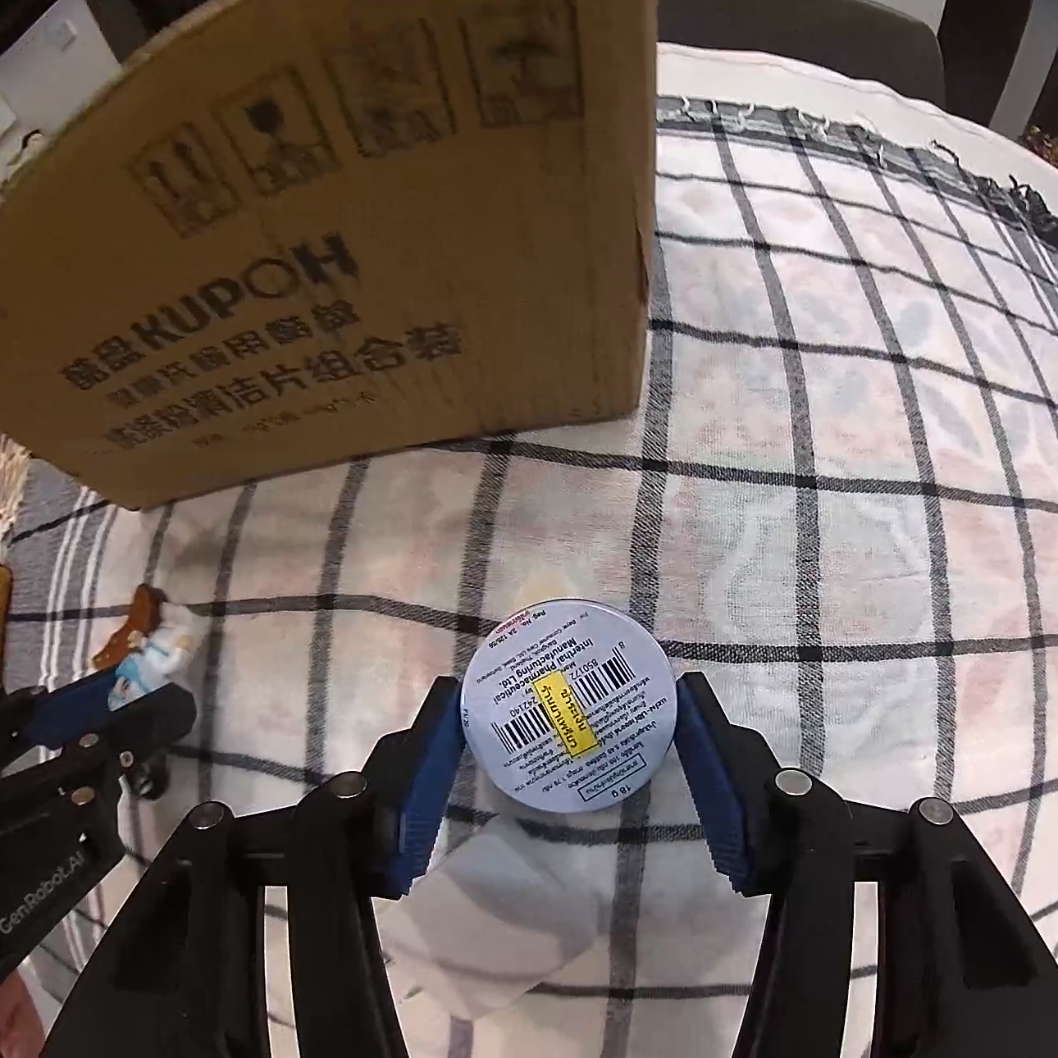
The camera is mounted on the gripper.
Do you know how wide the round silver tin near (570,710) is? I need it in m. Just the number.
0.05
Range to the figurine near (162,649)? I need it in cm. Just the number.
13
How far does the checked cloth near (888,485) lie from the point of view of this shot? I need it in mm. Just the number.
152
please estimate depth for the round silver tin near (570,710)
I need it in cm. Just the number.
10
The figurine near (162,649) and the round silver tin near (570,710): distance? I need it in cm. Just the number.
14
